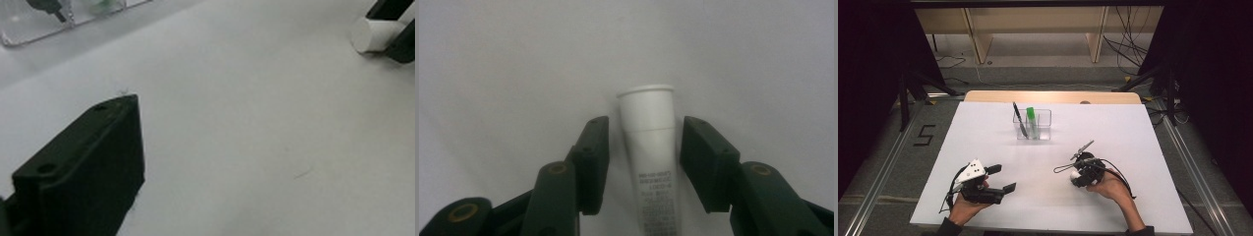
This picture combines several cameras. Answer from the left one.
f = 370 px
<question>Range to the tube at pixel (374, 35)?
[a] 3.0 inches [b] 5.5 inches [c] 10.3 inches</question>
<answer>[c]</answer>
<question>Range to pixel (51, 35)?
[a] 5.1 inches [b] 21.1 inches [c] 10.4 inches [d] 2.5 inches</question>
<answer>[c]</answer>
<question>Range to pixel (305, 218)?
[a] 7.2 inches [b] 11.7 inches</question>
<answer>[a]</answer>
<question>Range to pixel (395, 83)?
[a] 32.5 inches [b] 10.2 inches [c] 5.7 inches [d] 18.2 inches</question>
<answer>[b]</answer>
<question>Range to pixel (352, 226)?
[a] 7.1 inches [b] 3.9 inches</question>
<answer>[a]</answer>
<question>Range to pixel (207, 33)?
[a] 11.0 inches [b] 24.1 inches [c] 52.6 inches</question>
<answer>[a]</answer>
